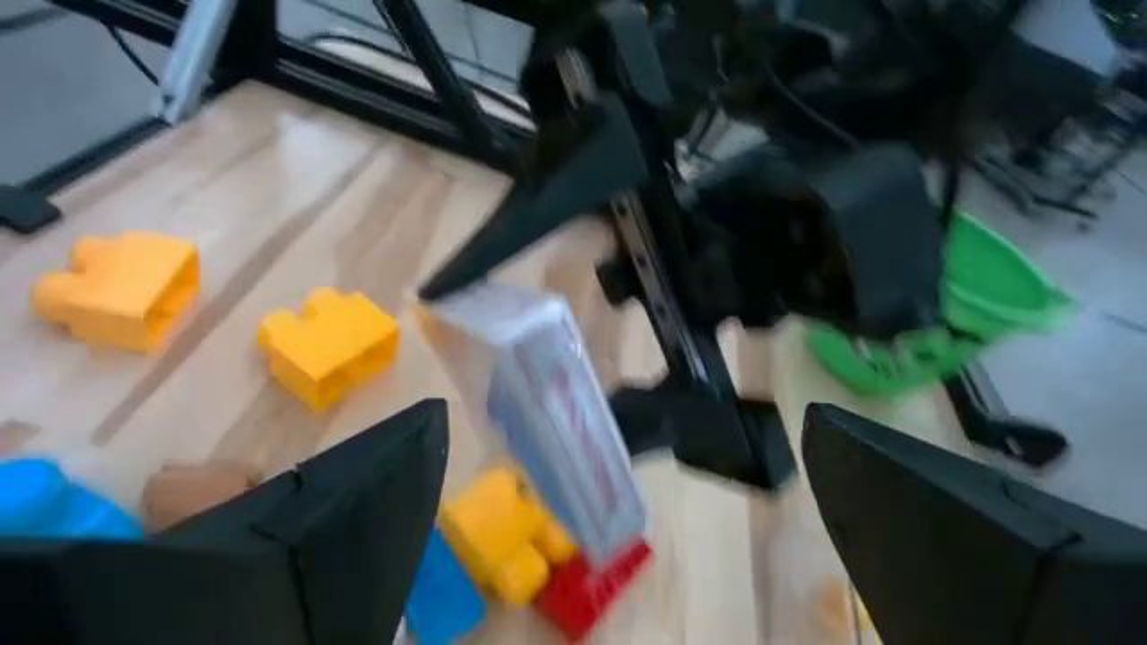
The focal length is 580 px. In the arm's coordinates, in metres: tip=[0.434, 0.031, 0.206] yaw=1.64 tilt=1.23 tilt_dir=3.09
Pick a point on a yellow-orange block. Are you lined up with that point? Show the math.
Yellow-orange block: pixel (117, 298)
Going straight down, the gripper lands at: (567, 524)
Error right in the picture: about -0.208 m
Error up in the picture: about 0.169 m
Picture right, in the arm's axes = (cos(yaw), sin(yaw)) = (cos(1.64), sin(1.64)) = (-0.069, 0.998)
Picture up, in the arm's axes = (-sin(yaw), cos(yaw)) = (-0.998, -0.069)
Move = error right * picture right + error up * picture up = -0.208 * (-0.069, 0.998) + 0.169 * (-0.998, -0.069) = (-0.154, -0.219) m
Goal = tip + move = (0.434, 0.031) + (-0.154, -0.219) = (0.280, -0.188) m
Length of the move = sqrt((-0.154)^2 + (-0.219)^2) = 0.268 m
Lined up (within 0.02 m)? 0.268 >= 0.02, so no
